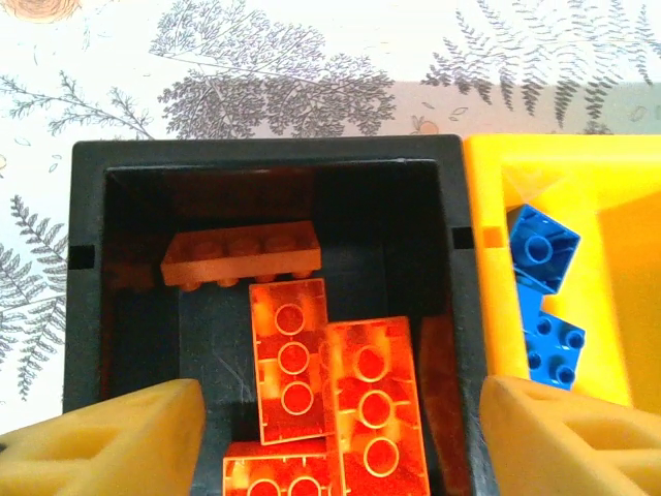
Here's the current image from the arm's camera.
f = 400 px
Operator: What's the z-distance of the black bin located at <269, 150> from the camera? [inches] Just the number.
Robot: 4.8
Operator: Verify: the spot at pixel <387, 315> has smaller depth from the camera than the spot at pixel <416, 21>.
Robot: yes
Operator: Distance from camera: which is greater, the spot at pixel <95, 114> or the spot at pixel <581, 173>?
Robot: spot at pixel <95, 114>
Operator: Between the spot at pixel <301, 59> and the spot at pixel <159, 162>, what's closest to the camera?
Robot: spot at pixel <159, 162>
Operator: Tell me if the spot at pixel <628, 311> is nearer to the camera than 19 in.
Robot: yes
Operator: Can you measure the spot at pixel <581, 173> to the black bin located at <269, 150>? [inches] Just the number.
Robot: 4.3
